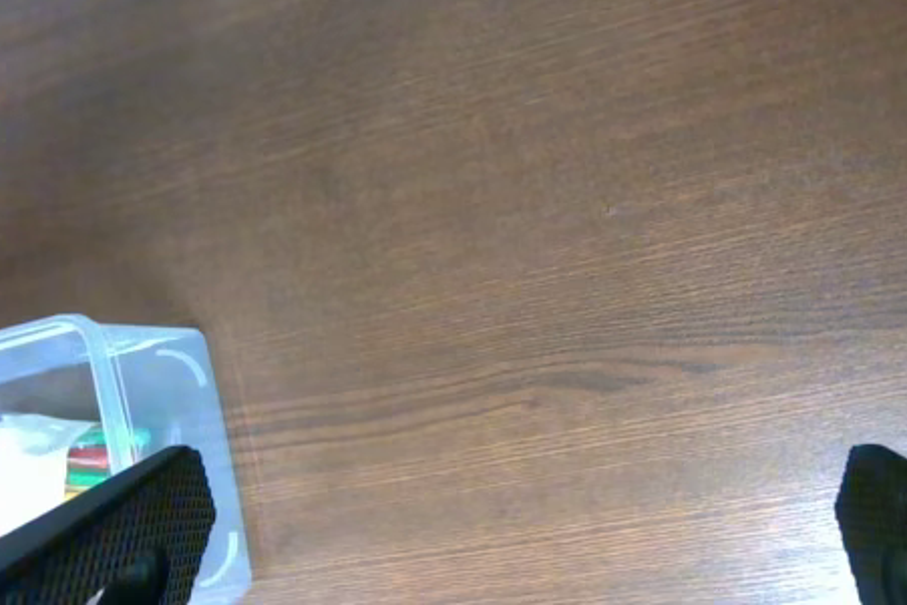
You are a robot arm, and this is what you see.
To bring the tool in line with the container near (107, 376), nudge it left.
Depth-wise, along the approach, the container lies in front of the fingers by 180 mm.
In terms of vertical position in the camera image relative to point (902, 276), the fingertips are further down.
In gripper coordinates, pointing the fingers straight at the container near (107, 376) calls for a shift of 195 mm left and 116 mm down.
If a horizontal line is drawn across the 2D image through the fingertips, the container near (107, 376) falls above it.
